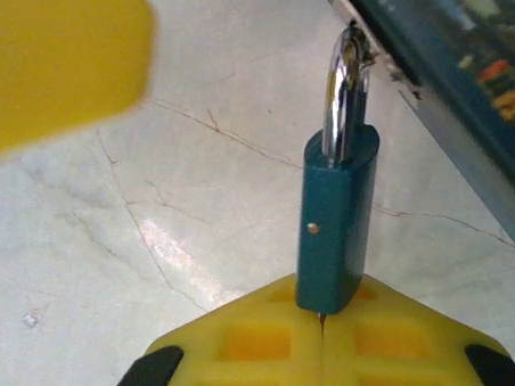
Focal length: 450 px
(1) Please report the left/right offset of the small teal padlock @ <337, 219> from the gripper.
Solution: Right 2 mm
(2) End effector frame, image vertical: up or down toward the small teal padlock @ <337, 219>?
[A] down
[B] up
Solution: [B] up
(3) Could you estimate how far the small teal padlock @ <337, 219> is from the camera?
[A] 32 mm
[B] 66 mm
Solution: [B] 66 mm
